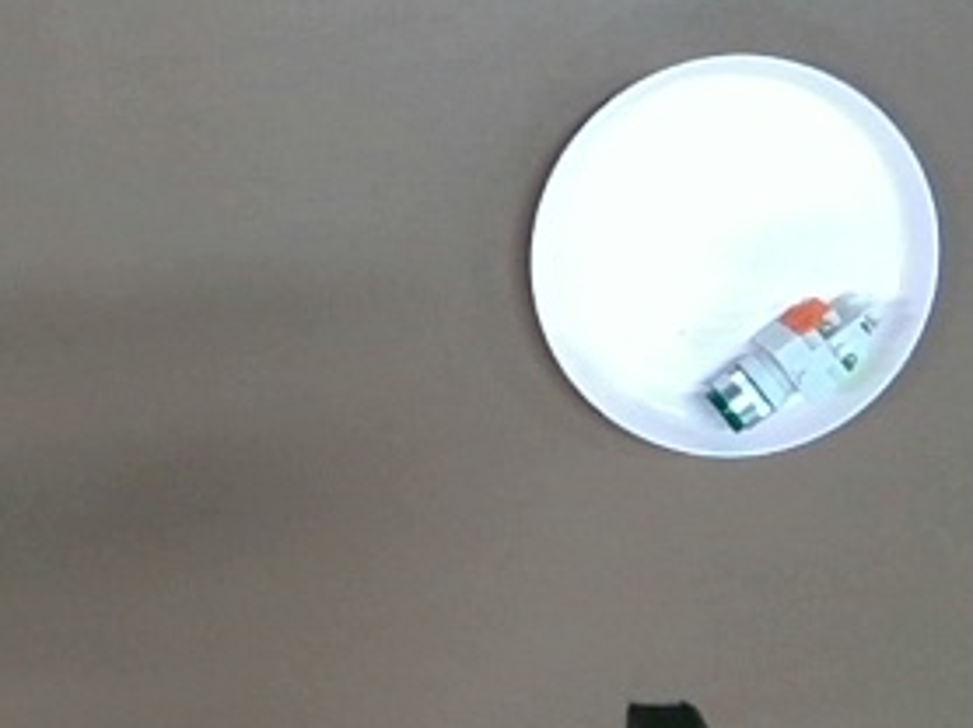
Query: Give your best guess for how wide the plate is. Reply in plain English.
Result: Close to 18.3 centimetres.
Query: How far into the scene is the plate, counting from the camera? Reply in plain English.
Result: I'd estimate 62.1 centimetres.
